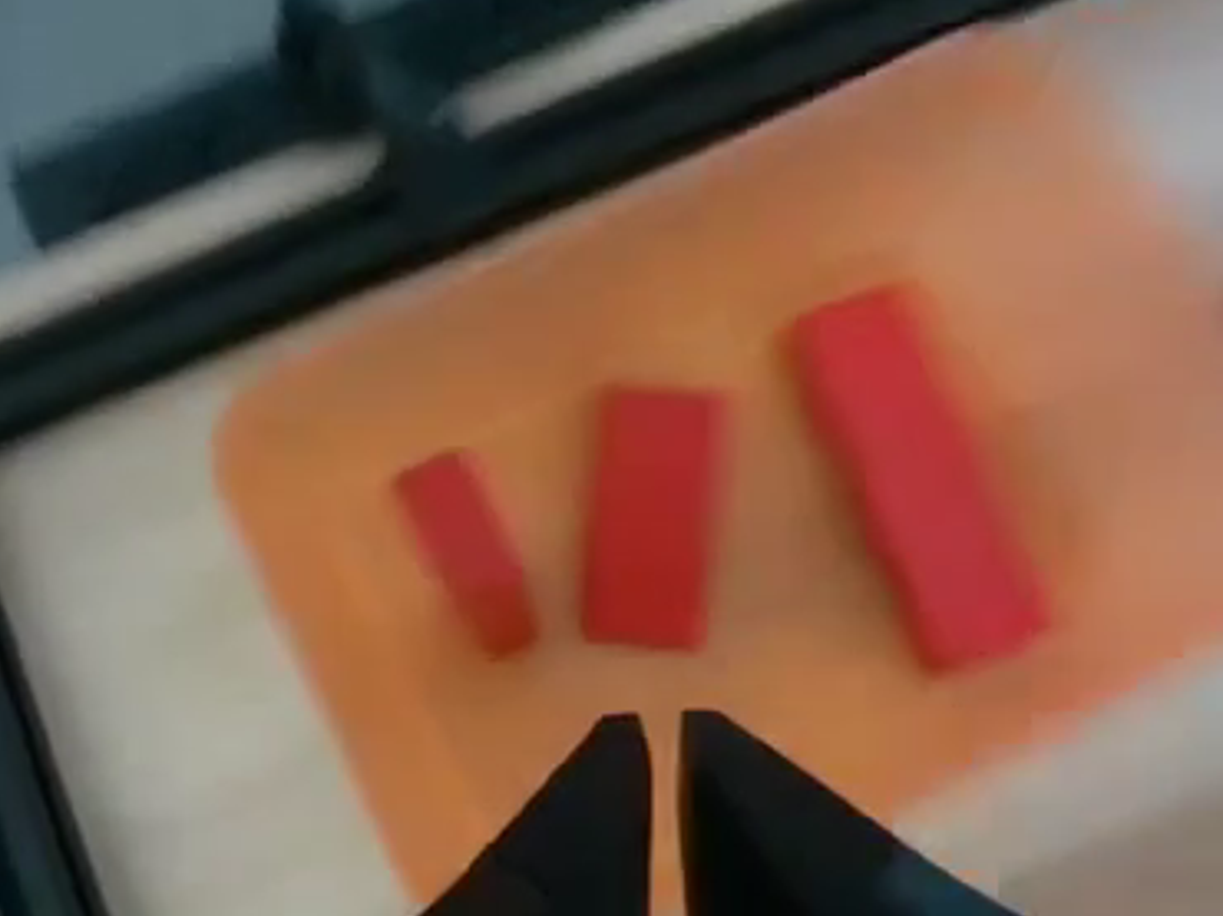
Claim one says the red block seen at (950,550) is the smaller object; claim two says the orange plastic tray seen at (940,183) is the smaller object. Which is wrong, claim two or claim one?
Claim two
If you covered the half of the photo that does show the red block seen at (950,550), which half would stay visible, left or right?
Left
